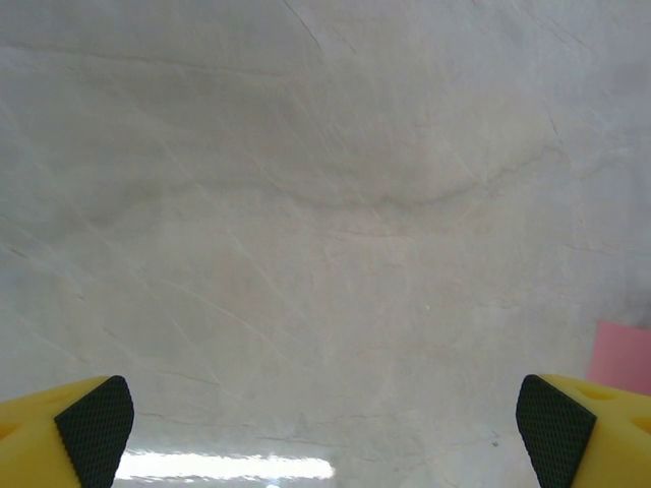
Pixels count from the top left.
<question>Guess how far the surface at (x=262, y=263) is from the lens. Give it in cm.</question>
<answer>It's roughly 17 centimeters from the lens.</answer>
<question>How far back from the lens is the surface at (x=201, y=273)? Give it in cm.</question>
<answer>I'd say 16 centimeters.</answer>
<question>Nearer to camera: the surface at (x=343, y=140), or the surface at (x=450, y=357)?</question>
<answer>The surface at (x=343, y=140), I think.</answer>
